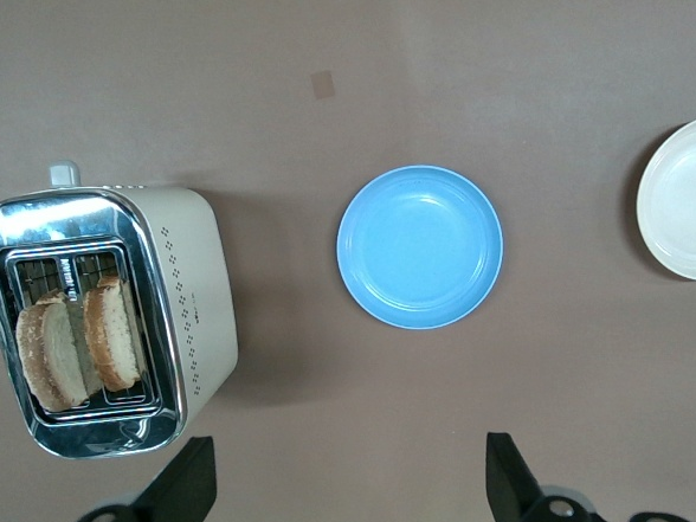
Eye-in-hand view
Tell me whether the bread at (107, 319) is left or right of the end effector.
left

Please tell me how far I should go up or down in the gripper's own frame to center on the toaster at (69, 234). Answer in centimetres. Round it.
up by 7

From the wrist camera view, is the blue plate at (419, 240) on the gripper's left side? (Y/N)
N.

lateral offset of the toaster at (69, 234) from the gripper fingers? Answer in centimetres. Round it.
left by 26

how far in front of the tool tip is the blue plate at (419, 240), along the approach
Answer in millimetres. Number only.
405

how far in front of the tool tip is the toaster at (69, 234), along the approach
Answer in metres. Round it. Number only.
0.23

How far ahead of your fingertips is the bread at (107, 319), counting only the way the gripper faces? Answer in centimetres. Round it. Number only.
21

